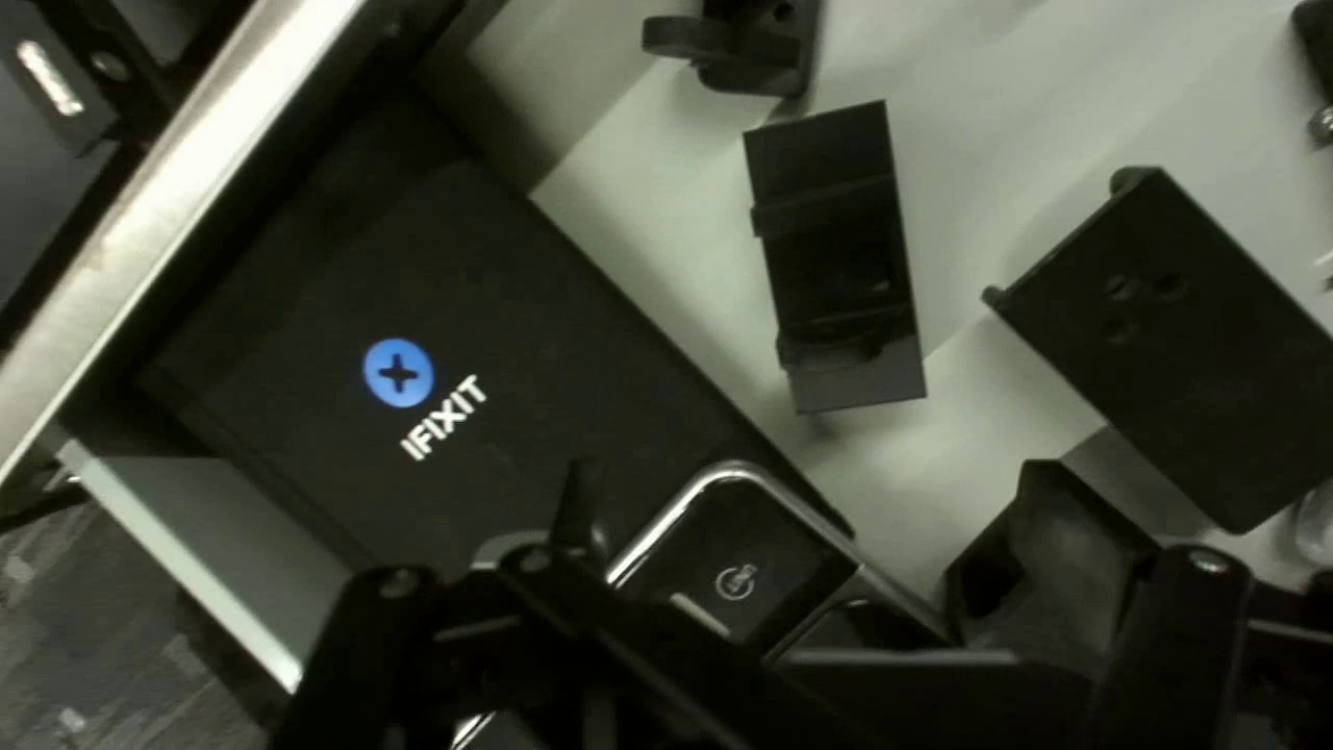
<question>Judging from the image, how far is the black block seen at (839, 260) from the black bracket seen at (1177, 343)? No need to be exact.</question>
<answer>8 cm</answer>
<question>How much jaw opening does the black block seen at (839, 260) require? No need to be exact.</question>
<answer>3 cm</answer>
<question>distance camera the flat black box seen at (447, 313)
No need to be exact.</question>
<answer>22 cm</answer>
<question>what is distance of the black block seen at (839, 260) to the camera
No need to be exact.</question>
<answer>19 cm</answer>
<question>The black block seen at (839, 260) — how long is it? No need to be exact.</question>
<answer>7 cm</answer>
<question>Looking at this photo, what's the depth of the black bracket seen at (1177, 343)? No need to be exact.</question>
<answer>17 cm</answer>
